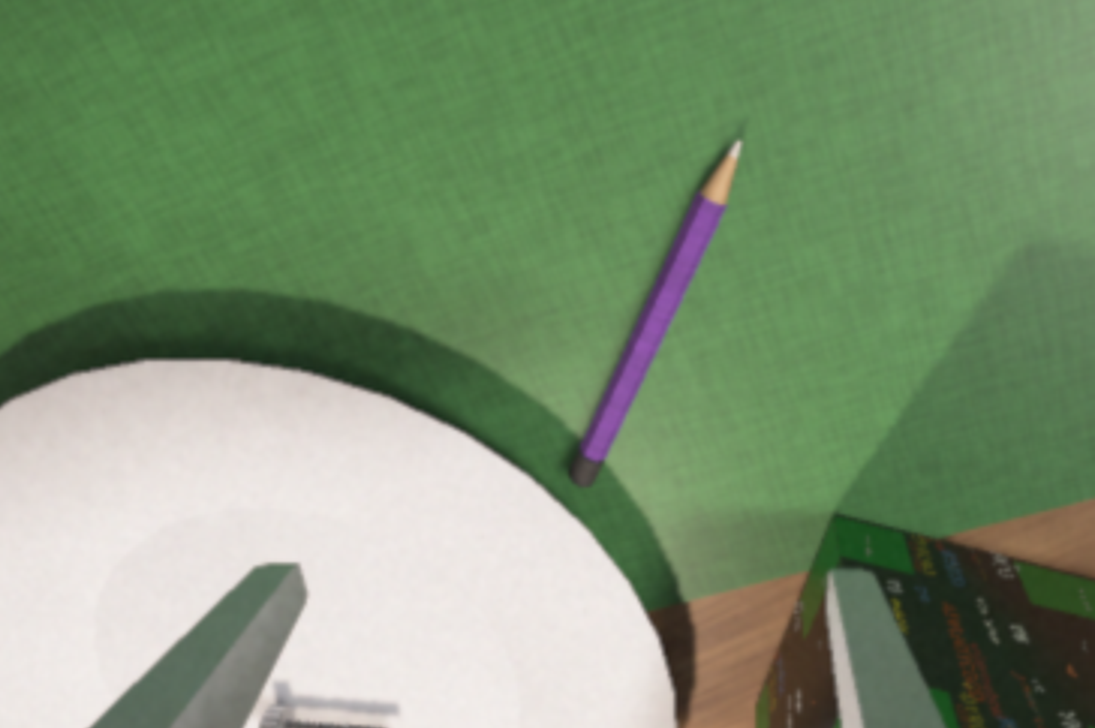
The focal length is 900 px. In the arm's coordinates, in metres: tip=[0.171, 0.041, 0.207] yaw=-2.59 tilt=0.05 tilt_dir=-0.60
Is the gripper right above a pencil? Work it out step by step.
Pencil: at (654, 320)
Spot straight below the gripper: (633, 331)
Error right in the picture ≈ 0.006 m
Error up in the picture ≈ 0.004 m
Picture right, in the arm's axes = (cos(yaw), sin(yaw)) = (cos(-2.59), sin(-2.59)) = (-0.852, -0.524)
Picture up, in the arm's axes = (-sin(yaw), cos(yaw)) = (0.524, -0.852)
Move = error right · picture right + error up · picture up = 0.006 · (-0.852, -0.524) + 0.004 · (0.524, -0.852) = (-0.003, -0.007) m
Goal = tip + move = (0.171, 0.041) + (-0.003, -0.007) = (0.168, 0.034) m
Length of the move = √((-0.003)² + (-0.007)²) = 0.008 m
Lined up (within 0.02 m)? 0.008 < 0.02, so yes
